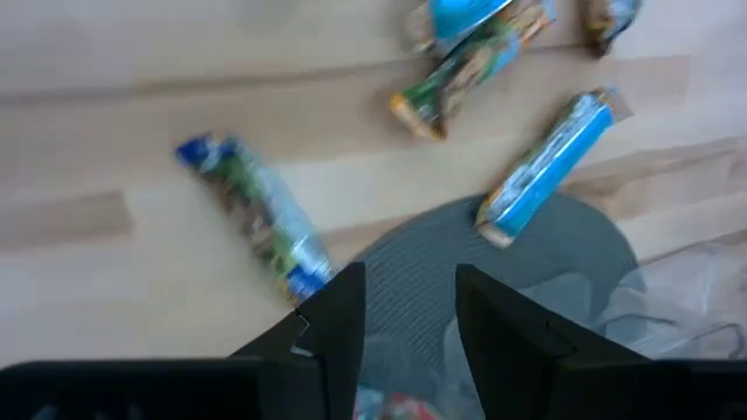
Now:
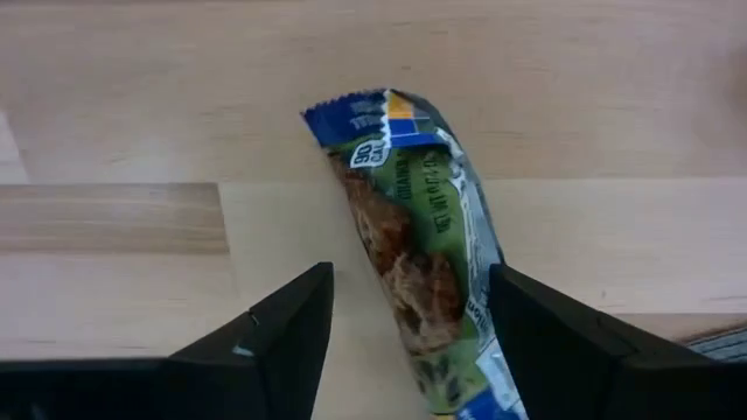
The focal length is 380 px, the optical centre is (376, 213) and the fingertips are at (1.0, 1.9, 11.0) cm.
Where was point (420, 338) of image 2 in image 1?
[253, 240]
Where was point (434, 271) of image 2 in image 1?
[253, 205]
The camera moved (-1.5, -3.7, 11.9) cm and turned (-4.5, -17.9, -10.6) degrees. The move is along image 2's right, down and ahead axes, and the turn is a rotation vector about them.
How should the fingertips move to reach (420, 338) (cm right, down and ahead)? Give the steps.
In image 1: (253, 240)
Lens distortion: small
With the camera's turn undone = (253, 240) rotated by (4.5, 17.9, 10.6) degrees = (375, 198)
Disparity in y = 198 − 338 = -140 px
Pixels from centre = 198 − 213 = -15 px
Depth = (focal length × move down − pixels from centre × move ahead) ÷ disparity = (380 × (-3.7) − (-15) × 11.9) ÷ (-140) = (-1406 − (-178.5)) ÷ (-140) = -1227.5 ÷ (-140) = 8.8 cm
Right of the camera = (x − centre x) × depth ÷ focal length = (420 − 376) × 8.8 ÷ 380 = 1.0 cm
Down from the camera = (y − centre y) × depth ÷ focal length = (338 − 213) × 8.8 ÷ 380 = 2.9 cm
Offset = (right, down, depth) − fingertips = (1.0, 2.9, 8.8) − (1.0, 1.9, 11.0) = (0.0, 1.0, -2.2) cm
Would closing now pinch that exact spot? yes
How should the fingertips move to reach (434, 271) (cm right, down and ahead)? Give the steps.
In image 1: (253, 205)
Lens distortion: small
With the camera's turn undone = (253, 205) rotated by (4.5, 17.9, 10.6) degrees = (381, 165)
Disparity in y = 165 − 271 = -106 px
Pixels from centre = 165 − 213 = -48 px
Depth = (focal length × move down − pixels from centre × move ahead) ÷ disparity = (380 × (-3.7) − (-48) × 11.9) ÷ (-106) = (-1406 − (-571.2)) ÷ (-106) = -834.8 ÷ (-106) = 7.9 cm
Right of the camera = (x − centre x) × depth ÷ focal length = (434 − 376) × 7.9 ÷ 380 = 1.2 cm
Down from the camera = (y − centre y) × depth ÷ focal length = (271 − 213) × 7.9 ÷ 380 = 1.2 cm
Offset = (right, down, depth) − fingertips = (1.2, 1.2, 7.9) − (1.0, 1.9, 11.0) = (0.2, -0.7, -3.1) cm
Would closing now pinch that exact spot? maybe
